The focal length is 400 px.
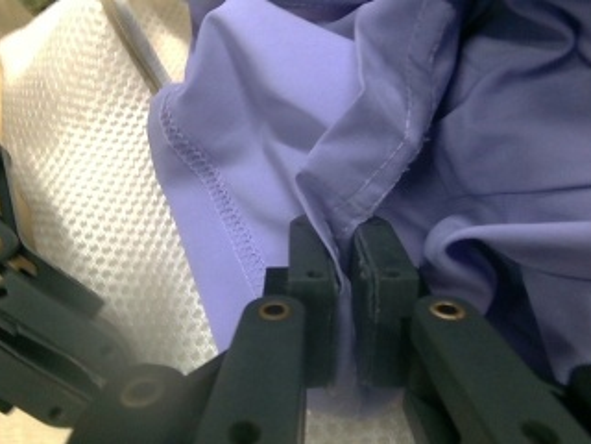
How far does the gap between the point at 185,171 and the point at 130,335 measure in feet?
0.174

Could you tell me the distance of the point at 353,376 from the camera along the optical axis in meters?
0.085

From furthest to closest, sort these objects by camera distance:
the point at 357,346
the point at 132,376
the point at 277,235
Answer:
1. the point at 277,235
2. the point at 357,346
3. the point at 132,376

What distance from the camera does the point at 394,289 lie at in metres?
0.074

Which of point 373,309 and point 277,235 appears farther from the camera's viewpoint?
point 277,235

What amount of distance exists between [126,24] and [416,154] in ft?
0.408

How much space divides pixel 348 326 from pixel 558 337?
1.61 inches

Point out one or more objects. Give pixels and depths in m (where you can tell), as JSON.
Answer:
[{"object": "mesh", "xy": [84, 185]}, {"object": "purple cloth", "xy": [481, 139], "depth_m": 0.086}]

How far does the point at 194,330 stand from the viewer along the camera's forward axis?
0.324 ft

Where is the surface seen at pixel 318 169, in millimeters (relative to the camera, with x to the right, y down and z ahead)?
(5, -12, 92)

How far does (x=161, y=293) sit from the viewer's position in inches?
4.52

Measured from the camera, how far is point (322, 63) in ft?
0.328

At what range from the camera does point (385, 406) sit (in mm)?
85

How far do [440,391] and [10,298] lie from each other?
0.095 meters

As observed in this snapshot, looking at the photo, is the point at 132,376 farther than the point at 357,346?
No

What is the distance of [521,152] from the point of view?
0.081 metres

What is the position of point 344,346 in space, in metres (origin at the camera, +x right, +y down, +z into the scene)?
(0.010, 0.026, 0.085)

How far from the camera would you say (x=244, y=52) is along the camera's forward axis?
4.22 inches
